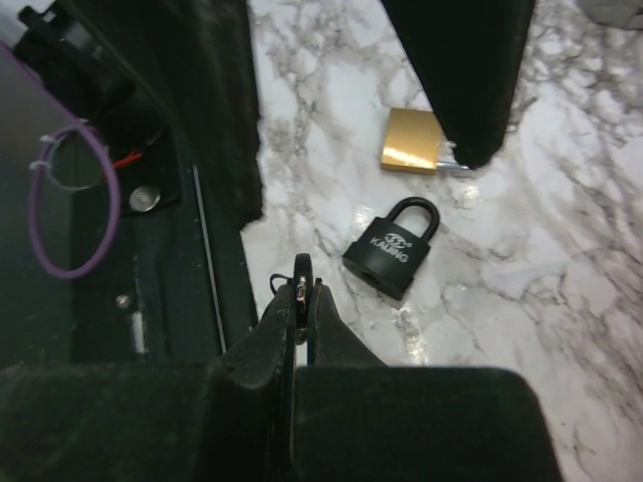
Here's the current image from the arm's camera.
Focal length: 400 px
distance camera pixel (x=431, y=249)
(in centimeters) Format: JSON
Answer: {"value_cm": 33.2}
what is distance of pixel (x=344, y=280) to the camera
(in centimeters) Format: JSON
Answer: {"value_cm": 33.0}
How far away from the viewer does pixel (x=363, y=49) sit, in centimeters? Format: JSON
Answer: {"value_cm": 43.9}
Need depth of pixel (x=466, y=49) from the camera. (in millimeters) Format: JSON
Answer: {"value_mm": 101}
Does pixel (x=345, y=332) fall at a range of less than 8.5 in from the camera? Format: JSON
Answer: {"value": true}
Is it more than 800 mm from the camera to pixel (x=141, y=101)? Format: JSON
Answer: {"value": false}
